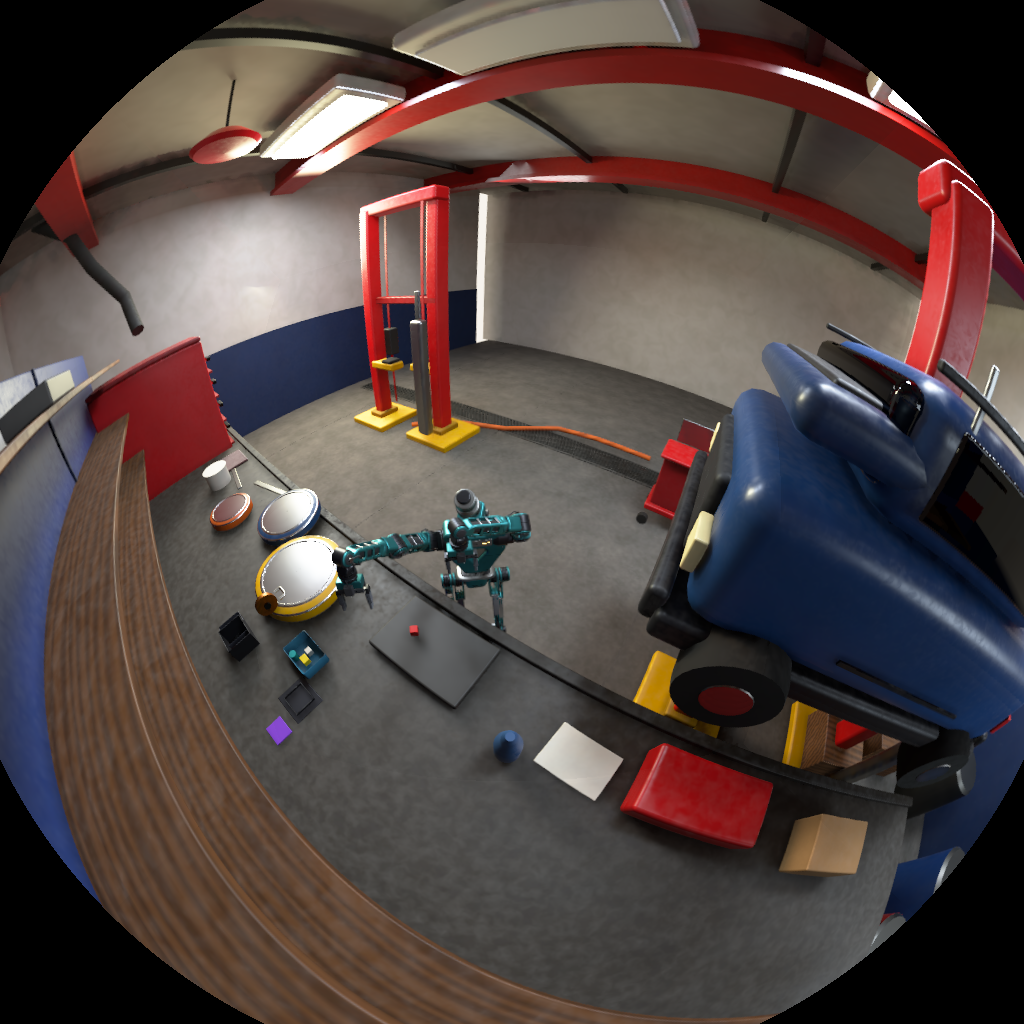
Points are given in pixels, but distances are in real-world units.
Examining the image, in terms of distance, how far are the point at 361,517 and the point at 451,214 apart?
7.797m

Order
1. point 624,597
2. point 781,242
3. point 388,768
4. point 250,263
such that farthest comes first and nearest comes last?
point 781,242, point 250,263, point 624,597, point 388,768

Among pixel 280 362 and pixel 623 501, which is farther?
pixel 280 362

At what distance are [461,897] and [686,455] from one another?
11.564 ft

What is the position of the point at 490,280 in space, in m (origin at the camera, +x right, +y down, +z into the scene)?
(-0.622, -6.698, 8.354)

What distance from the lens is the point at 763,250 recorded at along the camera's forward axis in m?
4.297

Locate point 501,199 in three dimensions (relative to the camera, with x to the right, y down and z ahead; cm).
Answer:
(-28.6, -851.3, 659.8)

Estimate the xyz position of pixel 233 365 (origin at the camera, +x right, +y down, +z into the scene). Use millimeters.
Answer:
(-4657, -2450, 4027)

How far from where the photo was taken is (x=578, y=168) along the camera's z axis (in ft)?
11.787

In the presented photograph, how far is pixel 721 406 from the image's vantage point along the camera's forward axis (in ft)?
22.126

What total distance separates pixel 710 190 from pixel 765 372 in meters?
4.401

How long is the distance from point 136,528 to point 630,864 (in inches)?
108.56

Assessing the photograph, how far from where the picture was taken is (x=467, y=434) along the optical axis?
4.568m

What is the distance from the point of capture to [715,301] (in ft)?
18.529

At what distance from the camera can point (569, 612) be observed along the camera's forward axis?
2629 mm

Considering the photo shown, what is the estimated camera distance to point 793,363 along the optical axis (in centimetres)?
70.7

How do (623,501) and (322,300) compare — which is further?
(322,300)

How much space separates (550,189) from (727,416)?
8833 millimetres

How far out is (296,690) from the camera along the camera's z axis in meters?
1.108

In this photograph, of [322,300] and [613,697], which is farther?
[322,300]

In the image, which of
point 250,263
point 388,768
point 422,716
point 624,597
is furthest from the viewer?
point 250,263

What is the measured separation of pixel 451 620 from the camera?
1426 millimetres

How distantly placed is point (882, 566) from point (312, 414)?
271.28 inches
